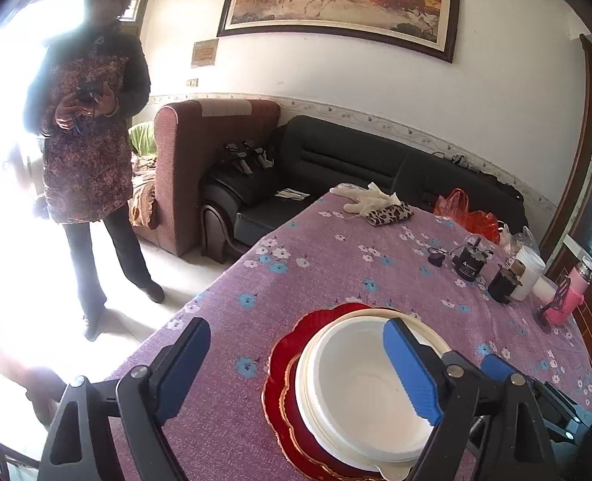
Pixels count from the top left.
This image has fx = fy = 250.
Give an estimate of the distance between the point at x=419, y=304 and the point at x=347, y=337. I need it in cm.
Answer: Roughly 20.6cm in a straight line.
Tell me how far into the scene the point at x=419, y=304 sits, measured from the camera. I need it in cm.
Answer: Approximately 33.3cm.
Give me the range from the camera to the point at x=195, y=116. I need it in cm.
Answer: Roughly 100.0cm.
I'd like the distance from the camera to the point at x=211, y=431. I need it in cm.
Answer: Its depth is about 14.9cm.
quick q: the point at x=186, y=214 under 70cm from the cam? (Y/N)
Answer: N
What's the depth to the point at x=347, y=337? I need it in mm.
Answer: About 189mm from the camera.
